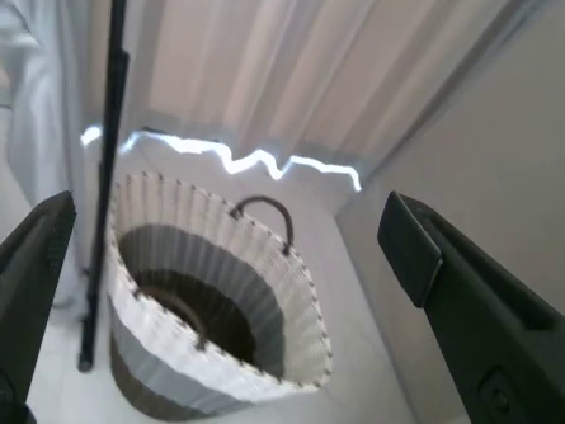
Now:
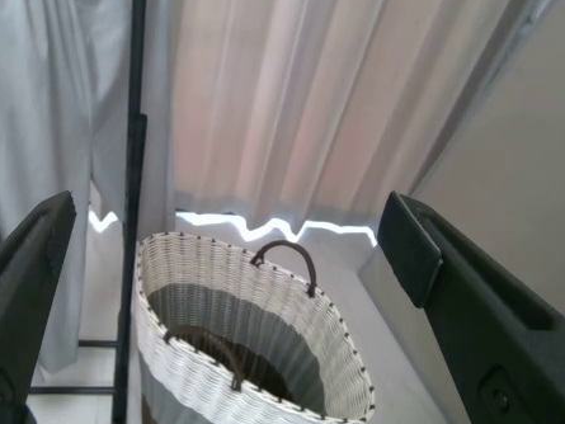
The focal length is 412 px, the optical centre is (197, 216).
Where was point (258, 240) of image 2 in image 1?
[241, 174]
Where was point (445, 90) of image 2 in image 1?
[460, 34]
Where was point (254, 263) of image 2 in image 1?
[233, 215]
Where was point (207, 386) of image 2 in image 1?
[173, 342]
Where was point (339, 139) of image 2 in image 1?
[339, 75]
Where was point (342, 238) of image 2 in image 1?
[325, 177]
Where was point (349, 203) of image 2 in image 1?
[339, 143]
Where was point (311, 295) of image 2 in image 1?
[286, 254]
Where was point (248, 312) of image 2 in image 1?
[222, 258]
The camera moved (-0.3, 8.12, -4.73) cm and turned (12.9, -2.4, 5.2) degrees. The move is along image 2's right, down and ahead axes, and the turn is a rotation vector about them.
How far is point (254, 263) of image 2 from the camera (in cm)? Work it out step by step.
In image 1: (233, 215)
Lens distortion: small
With the camera's turn undone = (233, 215) rotated by (-12.9, 2.4, -5.2) degrees = (256, 305)
Shift in y = 305 - 263 = 42 px
Pixels from centre = 305 - 216 = 89 px
Depth = (focal length * move down - pixels from centre * move ahead) / shift = (412 * 8.12 - 89 * (-4.73)) / 42 = (3345.44 - (-420.97)) / 42 = 3766.41 / 42 = 89.7 cm
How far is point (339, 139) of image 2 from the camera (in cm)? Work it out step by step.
In image 1: (339, 75)
Lens distortion: small
With the camera's turn undone = (339, 75) rotated by (-12.9, 2.4, -5.2) degrees = (342, 159)
Shift in y = 159 - 139 = 20 px
Pixels from centre = 159 - 216 = -57 px
Depth = (focal length * move down - pixels from centre * move ahead) / shift = (412 * 8.12 - (-57) * (-4.73)) / 20 = (3345.44 - 269.61) / 20 = 3075.83 / 20 = 153.8 cm
